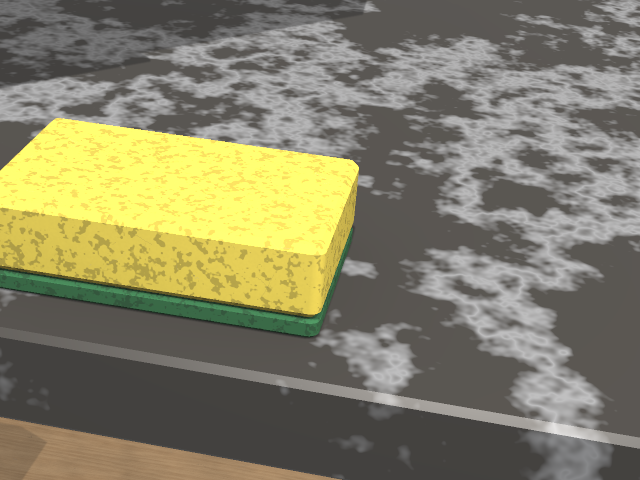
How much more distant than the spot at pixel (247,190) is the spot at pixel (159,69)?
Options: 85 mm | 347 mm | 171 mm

171 mm

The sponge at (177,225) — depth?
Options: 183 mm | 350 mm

350 mm

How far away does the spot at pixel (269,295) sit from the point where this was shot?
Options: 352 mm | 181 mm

352 mm

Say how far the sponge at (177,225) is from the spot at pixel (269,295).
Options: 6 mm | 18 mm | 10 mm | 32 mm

32 mm

